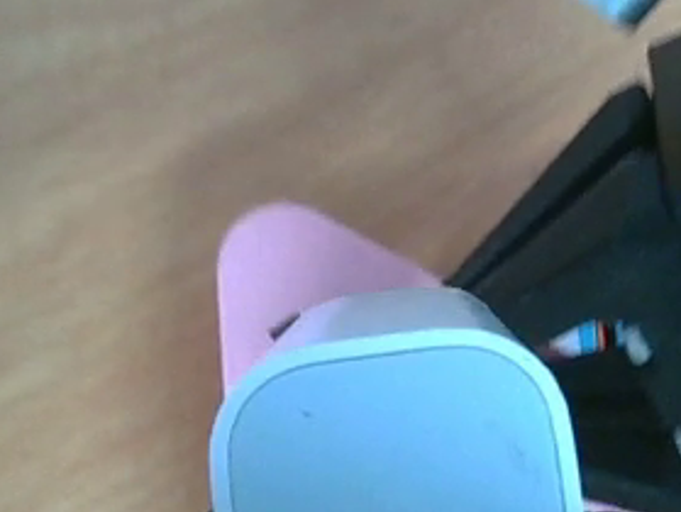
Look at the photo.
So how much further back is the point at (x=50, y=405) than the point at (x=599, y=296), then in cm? 8.6 cm
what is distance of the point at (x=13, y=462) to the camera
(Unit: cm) 21.7 cm
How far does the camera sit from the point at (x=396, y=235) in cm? 25.1 cm
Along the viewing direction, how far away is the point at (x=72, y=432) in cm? 22.1 cm
